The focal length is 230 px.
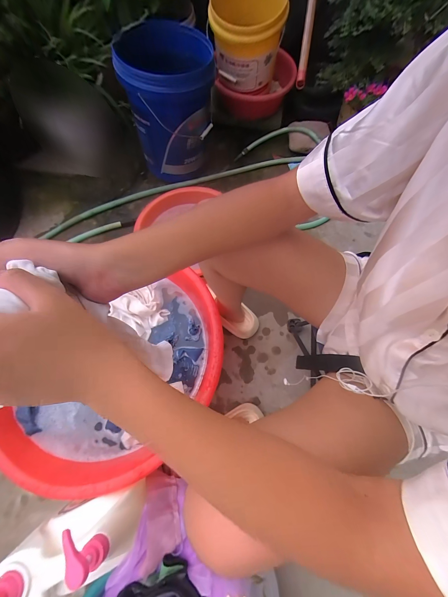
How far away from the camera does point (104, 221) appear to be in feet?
3.03

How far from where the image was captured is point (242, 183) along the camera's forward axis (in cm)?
100.5

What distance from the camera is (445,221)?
7.57 inches

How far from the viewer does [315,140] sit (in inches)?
37.70

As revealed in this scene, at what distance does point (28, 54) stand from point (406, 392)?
127.5cm

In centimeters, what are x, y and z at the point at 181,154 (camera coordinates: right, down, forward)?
(-16.3, -55.0, 86.7)

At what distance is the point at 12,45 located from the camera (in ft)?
2.17

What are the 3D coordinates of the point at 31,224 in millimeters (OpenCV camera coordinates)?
(-776, -301, 918)

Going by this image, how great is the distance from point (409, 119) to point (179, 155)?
0.86m

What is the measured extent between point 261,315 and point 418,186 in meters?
0.58

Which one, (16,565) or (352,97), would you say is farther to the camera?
(352,97)

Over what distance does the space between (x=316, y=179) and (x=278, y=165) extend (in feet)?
2.95

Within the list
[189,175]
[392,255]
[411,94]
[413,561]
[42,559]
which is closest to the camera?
[413,561]

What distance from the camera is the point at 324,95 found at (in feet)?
3.31

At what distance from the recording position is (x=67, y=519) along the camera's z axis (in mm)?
420

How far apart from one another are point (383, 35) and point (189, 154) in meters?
0.74

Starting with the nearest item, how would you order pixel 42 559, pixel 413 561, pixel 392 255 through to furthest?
1. pixel 413 561
2. pixel 392 255
3. pixel 42 559

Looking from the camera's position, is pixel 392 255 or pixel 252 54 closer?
pixel 392 255

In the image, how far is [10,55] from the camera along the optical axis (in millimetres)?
694

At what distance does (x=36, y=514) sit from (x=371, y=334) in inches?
35.44

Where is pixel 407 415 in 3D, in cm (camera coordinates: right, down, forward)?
(24.2, 15.4, 29.9)

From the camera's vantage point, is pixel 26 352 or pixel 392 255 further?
pixel 392 255

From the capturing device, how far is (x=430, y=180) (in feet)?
0.59
